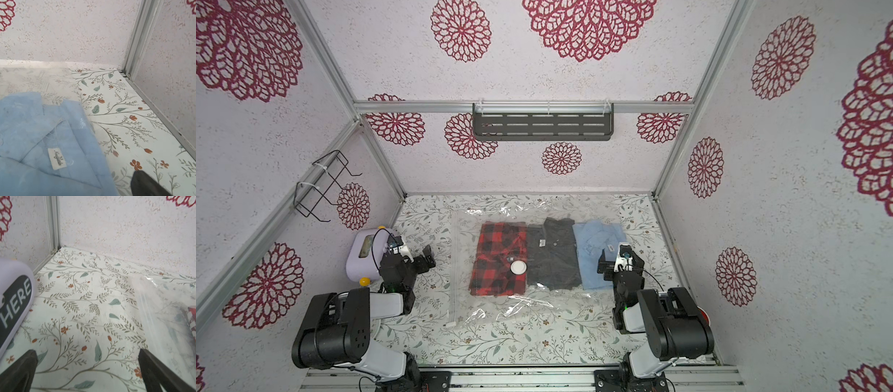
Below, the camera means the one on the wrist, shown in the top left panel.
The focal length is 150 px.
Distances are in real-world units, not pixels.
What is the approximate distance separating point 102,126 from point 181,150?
13.4cm

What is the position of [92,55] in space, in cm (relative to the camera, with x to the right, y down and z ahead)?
(-2.2, -13.8, 52.9)

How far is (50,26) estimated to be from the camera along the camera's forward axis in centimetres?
43.5

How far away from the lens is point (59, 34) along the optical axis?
456 millimetres

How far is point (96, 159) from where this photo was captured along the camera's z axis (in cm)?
22.5

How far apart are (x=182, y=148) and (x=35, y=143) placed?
25.2 cm

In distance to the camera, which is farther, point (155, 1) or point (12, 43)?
point (155, 1)

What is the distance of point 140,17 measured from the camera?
0.489 metres

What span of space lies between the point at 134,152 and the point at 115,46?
0.360 metres

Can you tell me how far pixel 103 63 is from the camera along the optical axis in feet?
1.834

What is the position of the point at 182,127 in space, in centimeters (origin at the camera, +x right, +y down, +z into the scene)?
(18.8, 6.3, 41.8)

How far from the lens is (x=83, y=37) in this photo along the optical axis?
0.487m

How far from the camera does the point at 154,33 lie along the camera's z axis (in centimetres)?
48.6

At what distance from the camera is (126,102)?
1.267 feet

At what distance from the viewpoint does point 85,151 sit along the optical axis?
23.3 cm

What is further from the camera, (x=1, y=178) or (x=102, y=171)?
(x=102, y=171)

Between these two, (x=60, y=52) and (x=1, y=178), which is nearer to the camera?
(x=1, y=178)

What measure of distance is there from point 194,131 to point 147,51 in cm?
24.3

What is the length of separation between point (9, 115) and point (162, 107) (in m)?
0.399

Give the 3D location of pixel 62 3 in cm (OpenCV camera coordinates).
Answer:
(-10.3, -25.2, 41.5)

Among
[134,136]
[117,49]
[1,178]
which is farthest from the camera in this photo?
[117,49]

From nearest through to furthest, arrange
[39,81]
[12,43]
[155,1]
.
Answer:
[39,81] → [12,43] → [155,1]

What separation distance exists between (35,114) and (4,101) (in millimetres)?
59
